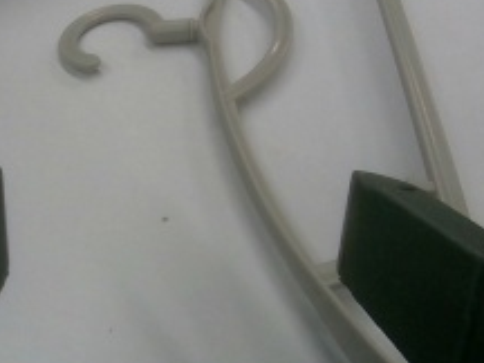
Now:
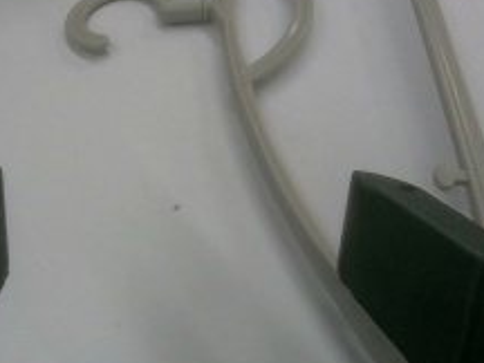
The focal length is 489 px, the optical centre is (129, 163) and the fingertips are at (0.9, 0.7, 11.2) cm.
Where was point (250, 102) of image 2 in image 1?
[233, 118]
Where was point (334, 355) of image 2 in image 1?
[315, 357]
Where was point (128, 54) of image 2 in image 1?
[119, 74]
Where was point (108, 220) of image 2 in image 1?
[100, 231]
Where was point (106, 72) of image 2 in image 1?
[98, 91]
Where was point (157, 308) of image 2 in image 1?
[148, 313]
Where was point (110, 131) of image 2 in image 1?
[102, 146]
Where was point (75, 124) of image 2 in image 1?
[67, 140]
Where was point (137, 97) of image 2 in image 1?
[127, 114]
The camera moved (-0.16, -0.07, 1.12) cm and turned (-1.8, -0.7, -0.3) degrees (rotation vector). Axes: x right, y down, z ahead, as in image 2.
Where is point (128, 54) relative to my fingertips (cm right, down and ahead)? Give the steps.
Match in image 1: (119, 74)
Lens distortion: small
Corrected for the turn = (119, 74) rotated by (1.8, 0.7, 0.3) degrees = (125, 58)
Disparity in y = 58 - 54 = 4 px, too small to triangulate
Estimated depth ≈ 26.5 cm
Right of the camera = (x - centre x) × depth / focal length = (128 - 129) × 26.5 / 489 = -0.1 cm
Down from the camera = (y - centre y) × depth / focal length = (54 - 163) × 26.5 / 489 = -5.9 cm
Offset = (right, down, depth) - fingertips = (-0.1, -5.9, 26.5) - (0.9, 0.7, 11.2) = (-1.0, -6.6, 15.3) cm
Would the fingertips close on that exact spot? no
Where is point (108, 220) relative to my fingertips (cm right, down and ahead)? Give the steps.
Match in image 1: (100, 231)
Lens distortion: small
Corrected for the turn = (100, 231) rotated by (1.8, 0.7, 0.3) degrees = (106, 215)
Disparity in y = 215 - 220 = -5 px, too small to triangulate
Estimated depth ≈ 20.6 cm
Right of the camera = (x - centre x) × depth / focal length = (108 - 129) × 20.6 / 489 = -0.9 cm
Down from the camera = (y - centre y) × depth / focal length = (220 - 163) × 20.6 / 489 = 2.4 cm
Offset = (right, down, depth) - fingertips = (-0.9, 2.4, 20.6) - (0.9, 0.7, 11.2) = (-1.8, 1.7, 9.4) cm
Would the fingertips close on that exact spot? no
